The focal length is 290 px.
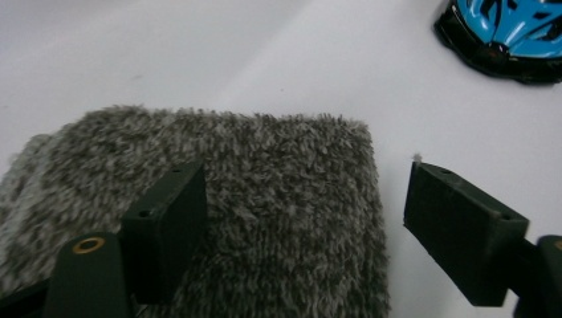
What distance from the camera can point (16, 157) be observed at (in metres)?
0.146

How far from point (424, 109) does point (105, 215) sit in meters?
0.148

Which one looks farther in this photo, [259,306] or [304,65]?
[304,65]

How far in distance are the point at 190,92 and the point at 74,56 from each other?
8.1cm

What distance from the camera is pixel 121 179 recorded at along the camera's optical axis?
0.112 m

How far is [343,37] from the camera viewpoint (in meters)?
0.164

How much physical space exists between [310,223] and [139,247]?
0.056 metres

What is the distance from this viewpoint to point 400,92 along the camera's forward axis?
14.8 cm

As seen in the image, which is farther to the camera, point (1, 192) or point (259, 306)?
point (1, 192)

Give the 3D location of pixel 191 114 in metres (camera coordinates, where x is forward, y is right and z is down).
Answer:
(0.148, -0.046, -0.023)

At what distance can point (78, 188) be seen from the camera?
109 mm

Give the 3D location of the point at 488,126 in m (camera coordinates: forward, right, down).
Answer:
(0.138, 0.100, -0.016)

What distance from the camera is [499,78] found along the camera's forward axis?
0.484 feet

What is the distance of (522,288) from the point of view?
0.062m

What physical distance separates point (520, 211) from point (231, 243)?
0.398ft

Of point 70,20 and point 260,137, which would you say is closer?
point 260,137

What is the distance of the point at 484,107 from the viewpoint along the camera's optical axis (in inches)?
5.58

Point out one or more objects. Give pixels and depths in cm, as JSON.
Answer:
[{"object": "fuzzy grey cloth", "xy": [265, 199], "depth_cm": 10.6}]
